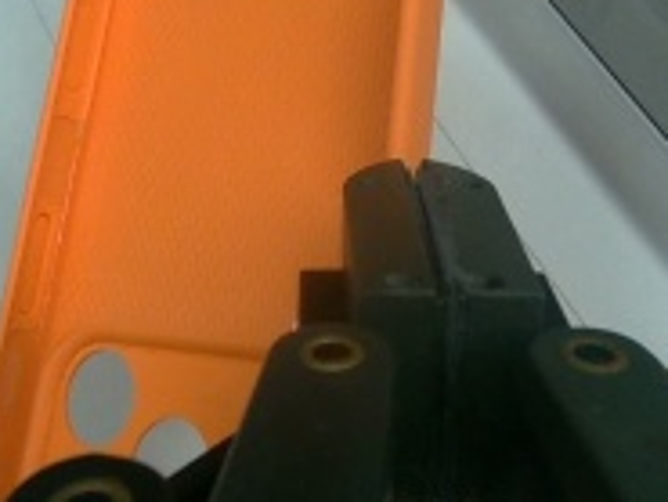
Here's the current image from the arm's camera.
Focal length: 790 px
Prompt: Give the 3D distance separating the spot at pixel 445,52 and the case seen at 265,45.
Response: 134 mm

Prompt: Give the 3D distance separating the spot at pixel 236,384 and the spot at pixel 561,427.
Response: 67 mm

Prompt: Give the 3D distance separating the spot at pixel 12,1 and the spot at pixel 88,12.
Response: 119 mm

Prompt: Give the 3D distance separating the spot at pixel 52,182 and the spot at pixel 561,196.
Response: 150 mm

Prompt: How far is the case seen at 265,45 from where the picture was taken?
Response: 131 mm

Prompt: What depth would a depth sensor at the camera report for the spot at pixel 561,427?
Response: 63 mm

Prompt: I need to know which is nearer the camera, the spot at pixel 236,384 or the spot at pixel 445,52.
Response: the spot at pixel 236,384

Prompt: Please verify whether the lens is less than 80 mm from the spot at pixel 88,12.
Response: no

